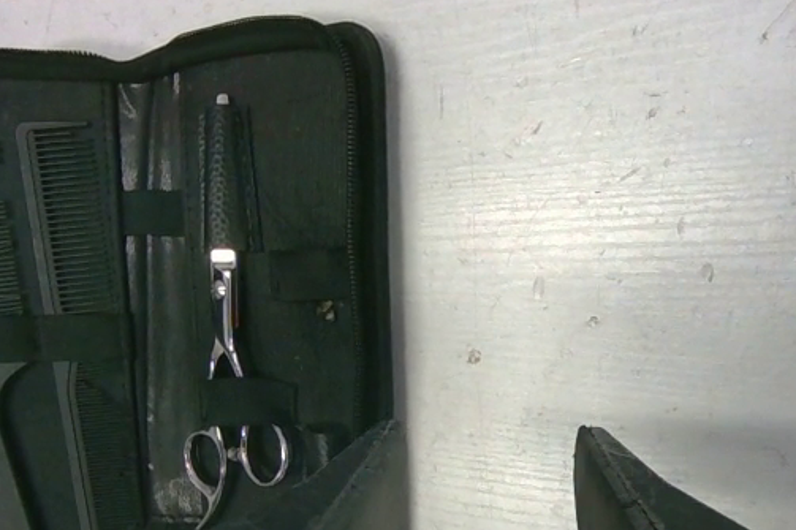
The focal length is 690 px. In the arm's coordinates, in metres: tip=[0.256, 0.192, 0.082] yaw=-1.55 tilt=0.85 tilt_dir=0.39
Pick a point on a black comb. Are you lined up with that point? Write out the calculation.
Black comb: at (70, 200)
Spot straight below the gripper: (584, 389)
Offset right in the picture: about -0.206 m
Offset up in the picture: about 0.067 m
Picture right, in the arm's axes = (cos(yaw), sin(yaw)) = (cos(-1.55), sin(-1.55)) = (0.021, -1.000)
Picture up, in the arm's axes = (-sin(yaw), cos(yaw)) = (1.000, 0.021)
Move = offset right * picture right + offset up * picture up = -0.206 * (0.021, -1.000) + 0.067 * (1.000, 0.021) = (0.063, 0.207) m
Target = tip + move = (0.256, 0.192) + (0.063, 0.207) = (0.319, 0.399) m
Length of the move = sqrt(0.063^2 + 0.207^2) = 0.216 m
Lined up (within 0.02 m)? 0.216 >= 0.02, so no
